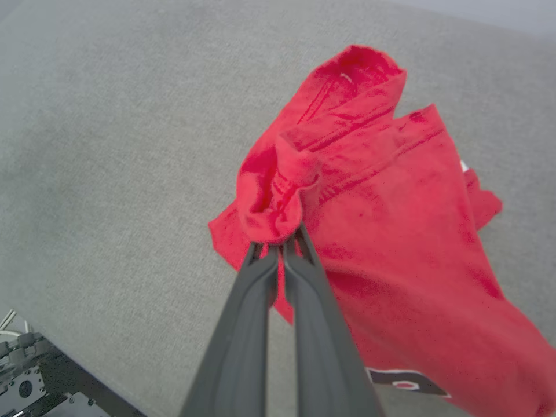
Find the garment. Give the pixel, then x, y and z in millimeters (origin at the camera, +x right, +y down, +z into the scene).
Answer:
[399, 243], at (75, 21, 174)

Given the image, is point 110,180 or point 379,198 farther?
point 110,180

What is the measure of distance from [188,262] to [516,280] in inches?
10.04

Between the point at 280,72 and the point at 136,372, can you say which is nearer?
the point at 136,372

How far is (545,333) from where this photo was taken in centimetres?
19.0

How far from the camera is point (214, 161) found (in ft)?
0.88

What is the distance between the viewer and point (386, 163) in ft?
0.63

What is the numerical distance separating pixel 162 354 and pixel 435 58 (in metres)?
0.38

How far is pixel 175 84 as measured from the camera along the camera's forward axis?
309mm

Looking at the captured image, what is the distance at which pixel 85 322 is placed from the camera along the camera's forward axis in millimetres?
241

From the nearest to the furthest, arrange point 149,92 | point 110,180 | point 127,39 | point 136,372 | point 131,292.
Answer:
point 136,372 < point 131,292 < point 110,180 < point 149,92 < point 127,39

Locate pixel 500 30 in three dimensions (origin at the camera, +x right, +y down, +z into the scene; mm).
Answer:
(250, -200, 305)

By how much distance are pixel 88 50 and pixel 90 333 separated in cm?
34.7

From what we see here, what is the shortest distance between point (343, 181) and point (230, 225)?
9.4 cm

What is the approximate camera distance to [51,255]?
0.884 feet

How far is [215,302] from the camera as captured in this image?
0.23 metres

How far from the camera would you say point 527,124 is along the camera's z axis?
0.807 feet

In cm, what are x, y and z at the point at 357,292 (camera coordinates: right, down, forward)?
(4.3, 4.6, 15.6)
